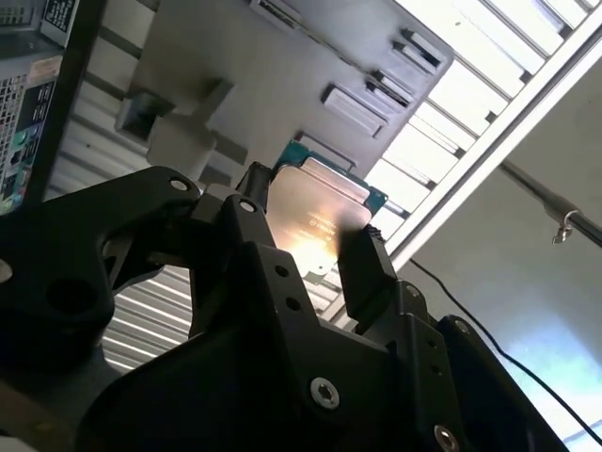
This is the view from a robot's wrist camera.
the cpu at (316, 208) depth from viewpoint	136mm
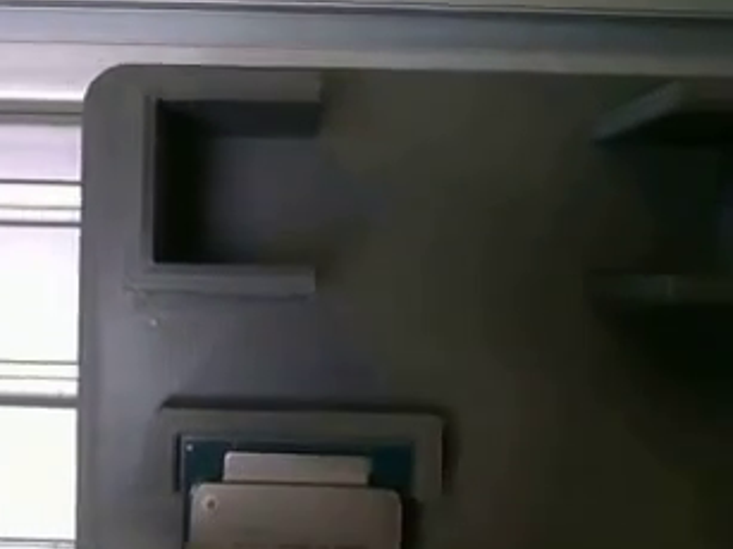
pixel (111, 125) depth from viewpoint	195mm
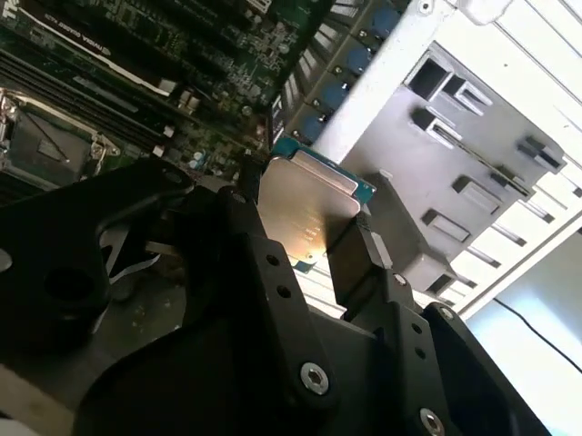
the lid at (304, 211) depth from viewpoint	147mm
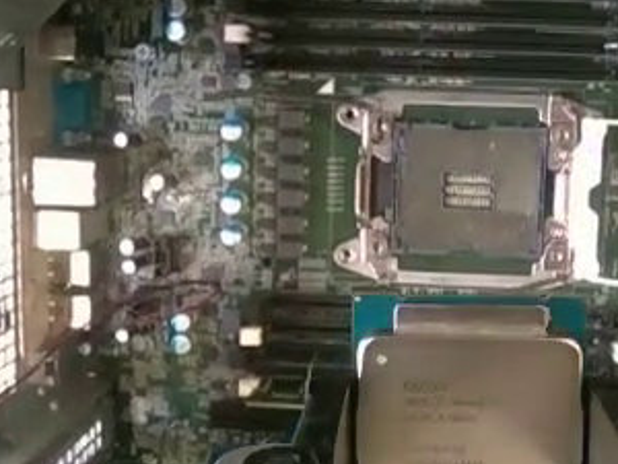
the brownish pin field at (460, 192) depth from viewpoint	313mm
